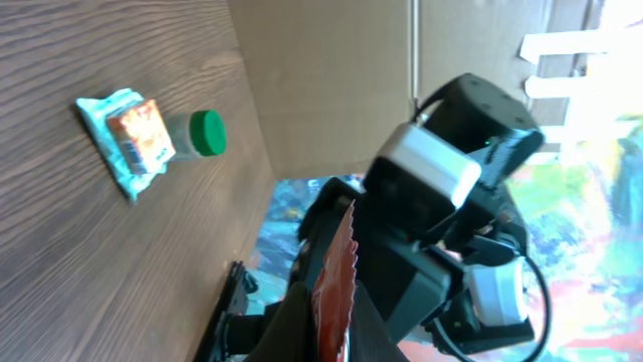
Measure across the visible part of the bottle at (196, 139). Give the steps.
Actual span ≈ 6.2 cm
Edges: (193, 112), (199, 157)
Span in the image = √((199 - 193)² + (157 - 112)²) = 45 px
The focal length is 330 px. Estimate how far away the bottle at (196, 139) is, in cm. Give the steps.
Depth = focal length × actual span / span in the image = 330 × 6.2 / 45 = 45.5 cm
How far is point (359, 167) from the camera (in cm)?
96.1
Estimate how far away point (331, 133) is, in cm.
91.5
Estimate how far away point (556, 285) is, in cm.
119.6
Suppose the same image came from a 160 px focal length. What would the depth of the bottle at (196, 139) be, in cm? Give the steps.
Depth = focal length × actual span / span in the image = 160 × 6.2 / 45 = 22.0 cm
